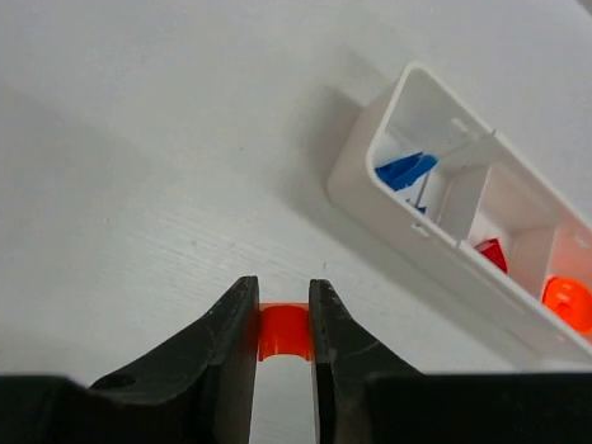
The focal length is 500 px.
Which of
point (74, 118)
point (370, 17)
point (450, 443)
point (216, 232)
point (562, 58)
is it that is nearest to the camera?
point (450, 443)

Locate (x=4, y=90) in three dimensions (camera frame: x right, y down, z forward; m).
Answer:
(-0.147, -0.066, 0.254)

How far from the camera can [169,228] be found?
0.282 m

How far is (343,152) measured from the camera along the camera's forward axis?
0.342 meters

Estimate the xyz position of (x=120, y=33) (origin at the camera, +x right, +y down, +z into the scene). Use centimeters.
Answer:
(-10.1, -10.8, 28.9)

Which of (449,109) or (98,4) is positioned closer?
(98,4)

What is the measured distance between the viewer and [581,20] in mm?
556

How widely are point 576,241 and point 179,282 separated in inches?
12.59

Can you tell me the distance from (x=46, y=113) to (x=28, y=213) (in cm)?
5.4

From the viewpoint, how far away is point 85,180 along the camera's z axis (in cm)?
26.5

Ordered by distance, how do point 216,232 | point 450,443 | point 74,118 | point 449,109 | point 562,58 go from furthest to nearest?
point 562,58 → point 449,109 → point 216,232 → point 74,118 → point 450,443

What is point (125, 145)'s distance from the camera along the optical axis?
0.915 ft

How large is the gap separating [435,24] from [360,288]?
0.245 metres

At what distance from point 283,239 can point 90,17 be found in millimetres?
169

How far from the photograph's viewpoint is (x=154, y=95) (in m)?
0.293

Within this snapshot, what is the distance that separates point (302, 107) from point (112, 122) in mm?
127

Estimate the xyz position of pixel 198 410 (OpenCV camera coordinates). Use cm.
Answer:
(-1.2, 2.4, 6.2)

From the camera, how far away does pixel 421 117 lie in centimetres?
35.5

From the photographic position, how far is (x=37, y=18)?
0.269 m

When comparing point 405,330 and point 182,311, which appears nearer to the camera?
point 182,311

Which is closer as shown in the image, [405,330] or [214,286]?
[214,286]

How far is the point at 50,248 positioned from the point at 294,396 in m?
0.161

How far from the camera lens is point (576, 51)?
538 millimetres
